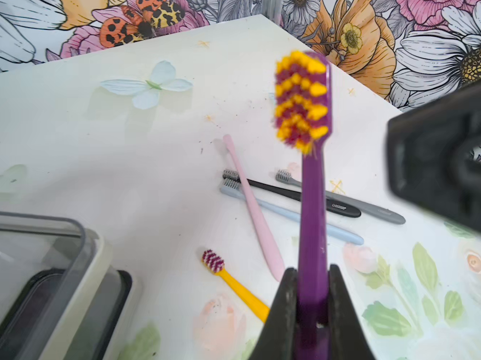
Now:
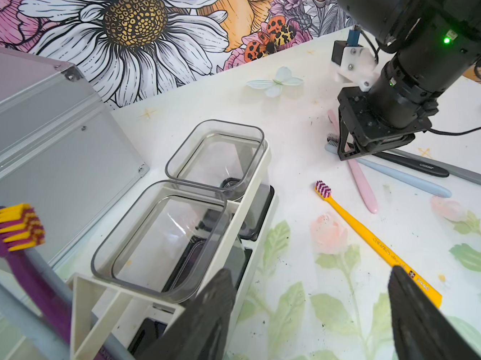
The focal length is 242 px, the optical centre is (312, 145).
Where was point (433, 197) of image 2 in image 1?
[346, 245]
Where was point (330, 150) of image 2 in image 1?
[226, 193]
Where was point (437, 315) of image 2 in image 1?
on the gripper
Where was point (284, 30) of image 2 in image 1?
[166, 8]
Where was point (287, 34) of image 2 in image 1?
[171, 14]
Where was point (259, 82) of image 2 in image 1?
[122, 82]
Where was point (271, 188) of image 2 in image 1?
[126, 277]
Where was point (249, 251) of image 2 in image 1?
out of view
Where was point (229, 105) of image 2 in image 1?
[65, 120]
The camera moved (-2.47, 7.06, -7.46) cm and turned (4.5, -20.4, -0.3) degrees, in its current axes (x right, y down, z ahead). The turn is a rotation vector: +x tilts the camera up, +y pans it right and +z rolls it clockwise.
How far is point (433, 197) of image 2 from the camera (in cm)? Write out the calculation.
In image 1: (346, 245)
Lens distortion: small, but non-square pixels can throw off triangulation
Depth by eye ≈ 32.9 cm
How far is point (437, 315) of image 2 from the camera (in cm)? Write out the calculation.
In image 1: it moves with the camera, so can't triangulate
Depth by eye ≈ 7.2 cm
